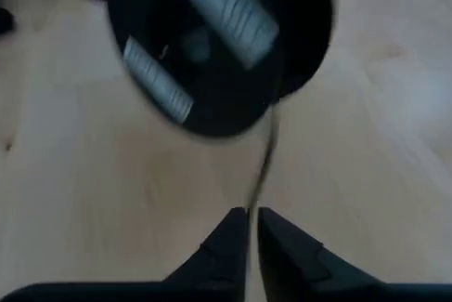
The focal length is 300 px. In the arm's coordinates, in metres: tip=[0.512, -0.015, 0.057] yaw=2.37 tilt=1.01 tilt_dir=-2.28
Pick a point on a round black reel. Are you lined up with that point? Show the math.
Round black reel: pixel (221, 55)
Spot straight below the gripper: (253, 269)
Gap right in the image ≈ -0.007 m
Gap up in the image ≈ 0.026 m
Image right, in the arm's axes = (cos(yaw), sin(yaw)) = (cos(2.37), sin(2.37)) = (-0.717, 0.697)
Image up, in the arm's axes = (-sin(yaw), cos(yaw)) = (-0.697, -0.717)
Move = gap right · image right + gap up · image up = -0.007 · (-0.717, 0.697) + 0.026 · (-0.697, -0.717) = (-0.013, -0.024) m
Goal = tip + move = (0.512, -0.015) + (-0.013, -0.024) = (0.499, -0.039) m
Length of the move = √((-0.013)² + (-0.024)²) = 0.027 m
Lined up (within 0.02 m)? 0.027 ≥ 0.02, so no
